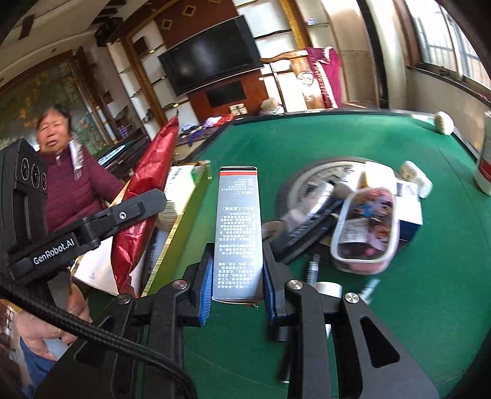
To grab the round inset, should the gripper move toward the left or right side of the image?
right

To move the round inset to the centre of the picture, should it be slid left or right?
left

